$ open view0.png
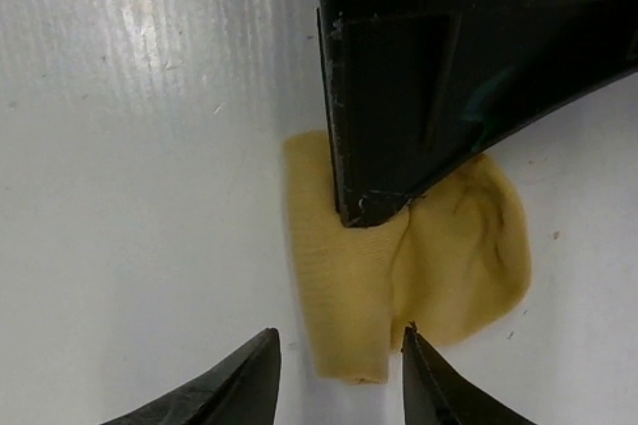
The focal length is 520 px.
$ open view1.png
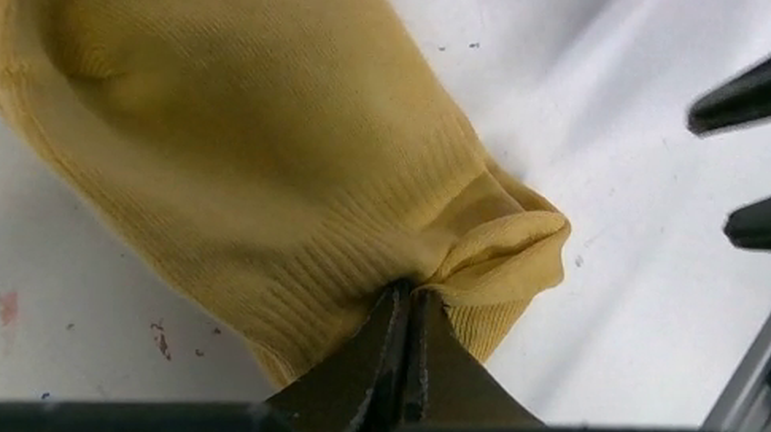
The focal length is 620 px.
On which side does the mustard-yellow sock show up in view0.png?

right

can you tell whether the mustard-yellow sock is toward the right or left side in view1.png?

left

